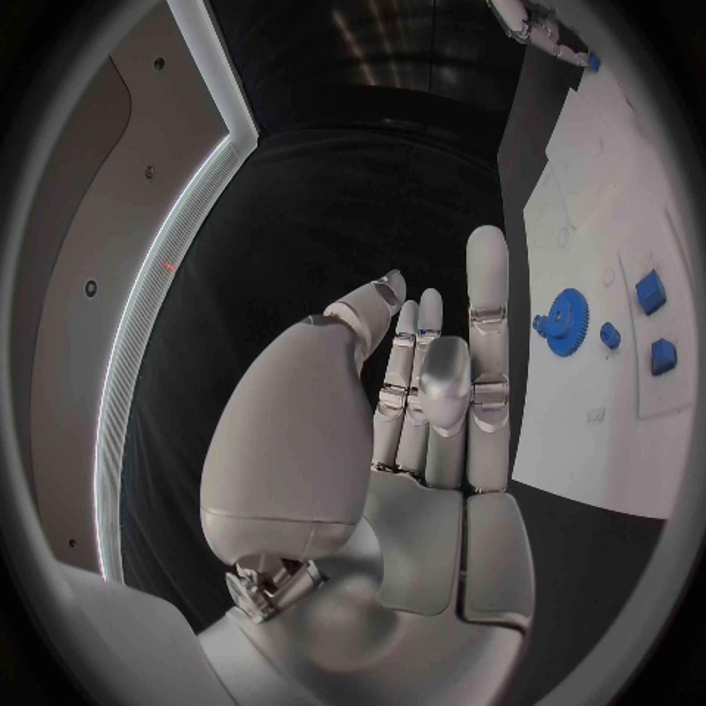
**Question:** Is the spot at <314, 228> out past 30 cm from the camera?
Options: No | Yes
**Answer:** Yes

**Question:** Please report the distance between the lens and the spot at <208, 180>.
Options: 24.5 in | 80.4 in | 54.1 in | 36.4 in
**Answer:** 36.4 in

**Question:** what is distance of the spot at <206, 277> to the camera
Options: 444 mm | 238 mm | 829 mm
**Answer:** 829 mm

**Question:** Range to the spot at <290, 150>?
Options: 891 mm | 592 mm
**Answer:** 891 mm

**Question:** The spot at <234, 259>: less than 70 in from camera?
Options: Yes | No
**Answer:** Yes

